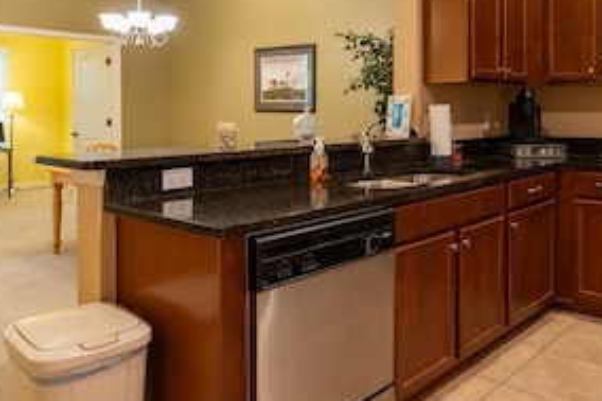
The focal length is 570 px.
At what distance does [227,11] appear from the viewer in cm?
697

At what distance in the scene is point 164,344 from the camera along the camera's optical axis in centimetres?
197

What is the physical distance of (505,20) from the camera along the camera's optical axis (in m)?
3.33

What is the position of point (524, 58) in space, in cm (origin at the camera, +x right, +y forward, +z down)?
(149, 351, -94)

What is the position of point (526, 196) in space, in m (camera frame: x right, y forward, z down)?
(1.26, 2.99, -0.03)

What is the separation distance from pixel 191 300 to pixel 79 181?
28.7 inches

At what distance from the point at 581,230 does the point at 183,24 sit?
19.9ft

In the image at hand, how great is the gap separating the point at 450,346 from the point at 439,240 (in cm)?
51

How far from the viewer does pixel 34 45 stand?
398 inches

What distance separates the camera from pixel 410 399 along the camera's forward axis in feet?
8.22

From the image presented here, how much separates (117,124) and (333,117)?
10.3 ft

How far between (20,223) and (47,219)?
314 millimetres

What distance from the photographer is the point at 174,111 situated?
800cm

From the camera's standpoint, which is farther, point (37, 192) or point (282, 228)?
point (37, 192)

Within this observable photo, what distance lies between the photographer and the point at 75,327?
1856mm

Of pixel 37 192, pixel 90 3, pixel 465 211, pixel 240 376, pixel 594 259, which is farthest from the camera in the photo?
pixel 37 192

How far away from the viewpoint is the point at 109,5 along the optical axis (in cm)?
747

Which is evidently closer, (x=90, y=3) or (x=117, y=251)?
(x=117, y=251)

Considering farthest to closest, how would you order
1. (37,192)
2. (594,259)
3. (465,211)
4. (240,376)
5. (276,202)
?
(37,192)
(594,259)
(465,211)
(276,202)
(240,376)

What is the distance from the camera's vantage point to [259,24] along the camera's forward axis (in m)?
6.55

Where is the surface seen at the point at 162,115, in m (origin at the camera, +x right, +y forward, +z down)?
(-1.83, 8.13, -1.20)

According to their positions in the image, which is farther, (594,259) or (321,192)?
(594,259)

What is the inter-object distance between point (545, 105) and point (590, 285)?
1431mm
